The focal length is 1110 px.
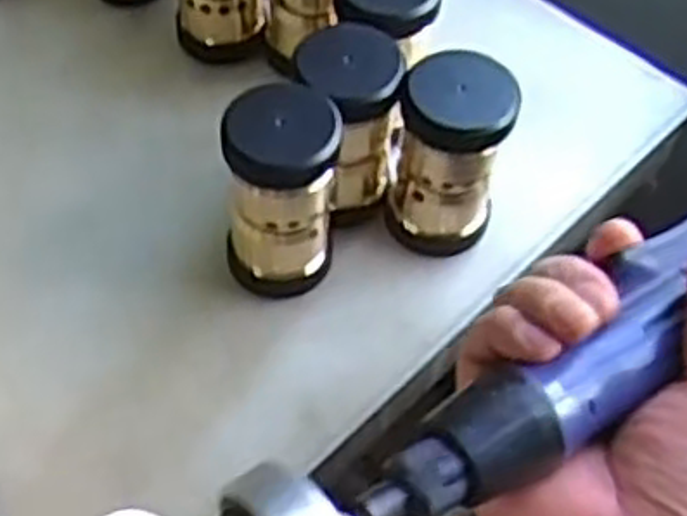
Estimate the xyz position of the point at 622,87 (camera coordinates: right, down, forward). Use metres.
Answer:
(0.136, -0.084, 0.564)

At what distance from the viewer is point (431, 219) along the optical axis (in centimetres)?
48.3

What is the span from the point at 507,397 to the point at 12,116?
30.0 centimetres

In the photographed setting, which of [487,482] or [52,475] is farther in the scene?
[52,475]

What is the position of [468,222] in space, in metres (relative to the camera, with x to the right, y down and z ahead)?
(0.054, -0.015, 0.492)

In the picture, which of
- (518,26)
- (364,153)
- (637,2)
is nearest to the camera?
(364,153)

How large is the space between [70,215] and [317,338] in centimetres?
13.1

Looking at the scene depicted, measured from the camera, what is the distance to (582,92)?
1.864ft

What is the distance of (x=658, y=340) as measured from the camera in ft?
1.29

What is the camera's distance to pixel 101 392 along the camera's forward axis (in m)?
0.45

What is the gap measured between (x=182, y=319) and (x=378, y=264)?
90 millimetres

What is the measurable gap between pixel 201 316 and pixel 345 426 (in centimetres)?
8.0

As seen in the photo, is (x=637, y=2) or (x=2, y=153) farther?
(x=637, y=2)

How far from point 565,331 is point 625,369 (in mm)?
29

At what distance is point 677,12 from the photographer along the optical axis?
69.7cm

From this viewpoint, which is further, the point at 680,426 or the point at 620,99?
the point at 620,99

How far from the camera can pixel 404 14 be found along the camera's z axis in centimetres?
46.4

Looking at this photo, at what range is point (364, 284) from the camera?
0.49 metres

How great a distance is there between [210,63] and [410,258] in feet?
0.49

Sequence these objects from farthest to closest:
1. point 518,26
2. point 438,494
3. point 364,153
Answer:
point 518,26
point 364,153
point 438,494

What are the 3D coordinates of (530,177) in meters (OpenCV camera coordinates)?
(0.089, -0.038, 0.547)

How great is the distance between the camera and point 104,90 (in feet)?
1.81

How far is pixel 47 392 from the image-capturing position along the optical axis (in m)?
0.45
